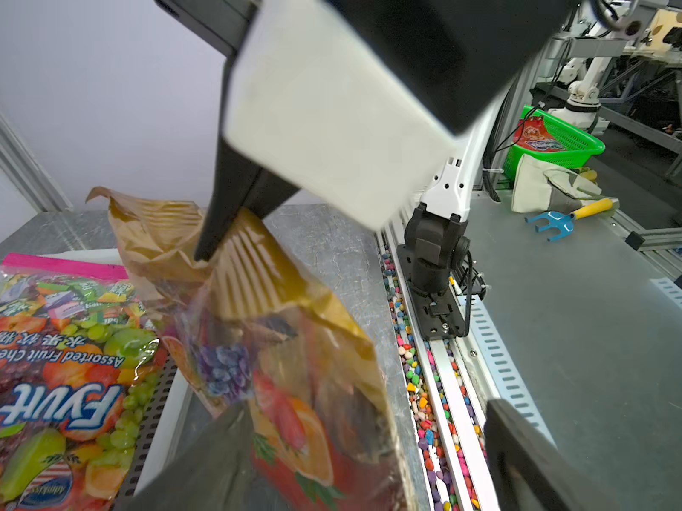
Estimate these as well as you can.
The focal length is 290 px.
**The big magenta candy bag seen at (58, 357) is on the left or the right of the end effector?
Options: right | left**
left

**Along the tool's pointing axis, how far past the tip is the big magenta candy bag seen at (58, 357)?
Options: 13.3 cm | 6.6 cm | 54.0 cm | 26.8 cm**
13.3 cm

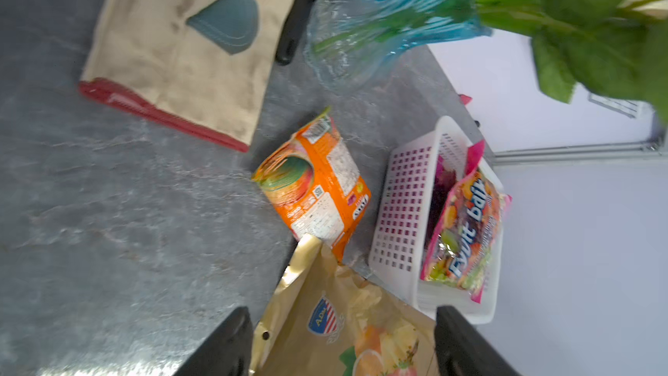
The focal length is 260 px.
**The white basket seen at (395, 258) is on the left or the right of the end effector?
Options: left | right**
right

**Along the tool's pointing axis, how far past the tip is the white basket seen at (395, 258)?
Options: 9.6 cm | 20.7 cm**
20.7 cm

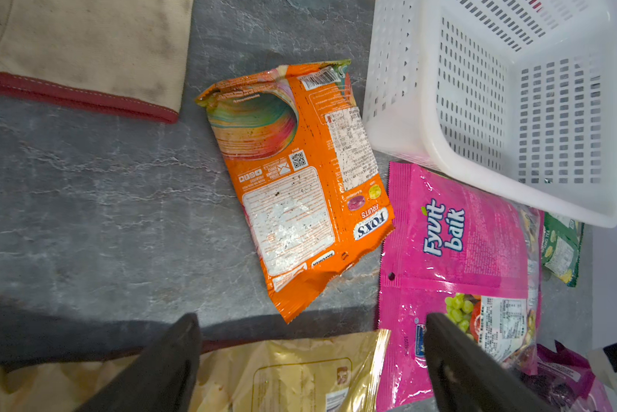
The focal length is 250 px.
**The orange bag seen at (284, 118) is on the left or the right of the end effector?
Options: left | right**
left

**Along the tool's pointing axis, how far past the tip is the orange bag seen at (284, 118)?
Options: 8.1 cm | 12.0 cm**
12.0 cm

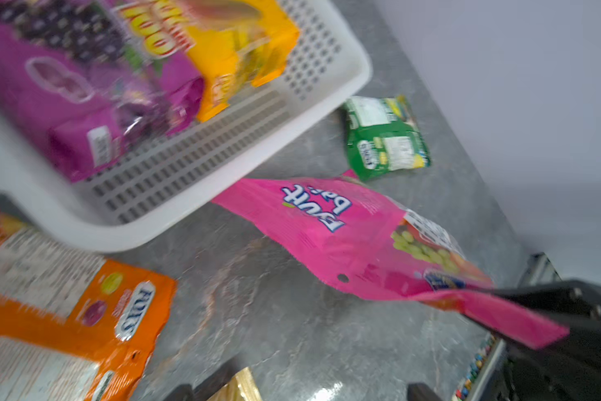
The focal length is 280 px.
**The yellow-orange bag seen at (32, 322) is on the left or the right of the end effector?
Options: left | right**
left

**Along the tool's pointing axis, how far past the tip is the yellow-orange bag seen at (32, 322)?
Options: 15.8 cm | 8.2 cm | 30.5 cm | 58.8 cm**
8.2 cm

